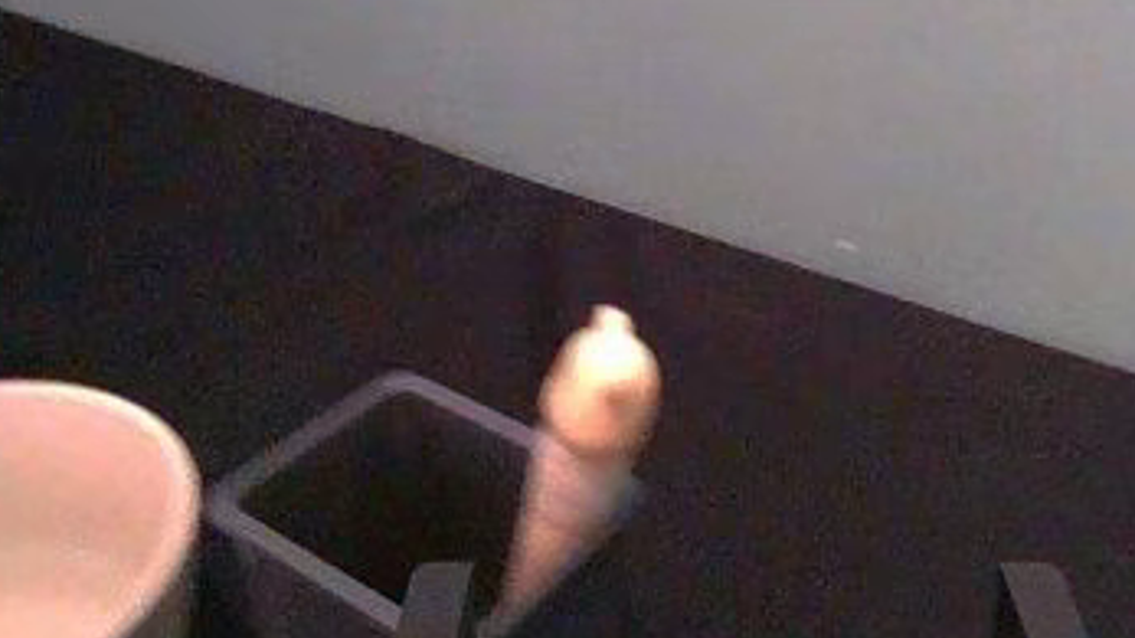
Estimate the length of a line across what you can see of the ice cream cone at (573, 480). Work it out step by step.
Real size ≈ 1.8 cm
Opposite edges: (528, 471), (631, 492)
Apparent size = sqrt((631 - 528)^2 + (492 - 471)^2) = 105 px
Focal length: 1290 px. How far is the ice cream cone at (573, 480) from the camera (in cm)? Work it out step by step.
Distance = focal length * real size / apparent size = 1290 * 1.8 / 105 = 22.1 cm
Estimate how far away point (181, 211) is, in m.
0.589
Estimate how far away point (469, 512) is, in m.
0.263
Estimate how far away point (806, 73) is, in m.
0.514
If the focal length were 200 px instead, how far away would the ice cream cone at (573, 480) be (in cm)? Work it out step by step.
Distance = focal length * real size / apparent size = 200 * 1.8 / 105 = 3.4 cm
